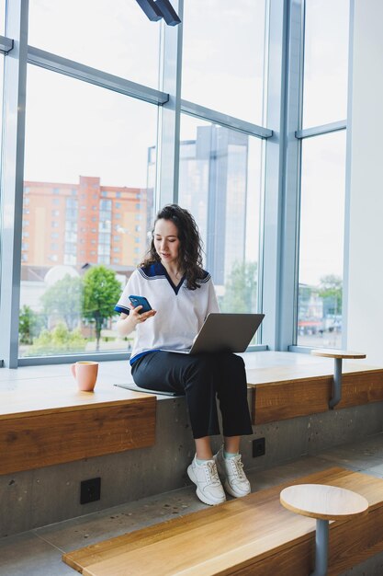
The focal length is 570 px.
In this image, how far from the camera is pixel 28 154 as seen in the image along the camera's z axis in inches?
145

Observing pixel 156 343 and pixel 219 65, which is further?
pixel 219 65

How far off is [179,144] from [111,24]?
95 centimetres

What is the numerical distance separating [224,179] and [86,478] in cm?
330

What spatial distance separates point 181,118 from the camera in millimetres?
4520

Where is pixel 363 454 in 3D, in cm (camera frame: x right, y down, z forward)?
(93, 90, 309)

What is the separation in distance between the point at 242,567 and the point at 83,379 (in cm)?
98

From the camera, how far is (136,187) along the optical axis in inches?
168

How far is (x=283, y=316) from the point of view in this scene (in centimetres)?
512

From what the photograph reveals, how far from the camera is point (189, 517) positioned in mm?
2035

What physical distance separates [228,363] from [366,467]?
1.04 meters

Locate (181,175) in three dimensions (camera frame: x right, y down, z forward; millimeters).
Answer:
(-80, -894, 4547)

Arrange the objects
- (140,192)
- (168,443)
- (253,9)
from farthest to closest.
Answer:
(253,9)
(140,192)
(168,443)

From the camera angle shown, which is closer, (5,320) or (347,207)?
(5,320)

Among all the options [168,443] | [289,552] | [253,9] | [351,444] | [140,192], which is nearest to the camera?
[289,552]

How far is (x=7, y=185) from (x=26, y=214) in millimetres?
276

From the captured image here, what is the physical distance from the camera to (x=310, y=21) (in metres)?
5.14

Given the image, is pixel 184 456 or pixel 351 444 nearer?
pixel 184 456

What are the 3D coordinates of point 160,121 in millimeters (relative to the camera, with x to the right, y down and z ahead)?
(-237, -1258, 4340)

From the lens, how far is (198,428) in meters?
2.22

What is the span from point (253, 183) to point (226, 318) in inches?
125

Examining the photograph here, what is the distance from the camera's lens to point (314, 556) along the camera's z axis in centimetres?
189

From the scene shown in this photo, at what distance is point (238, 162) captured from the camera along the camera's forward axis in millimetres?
5047
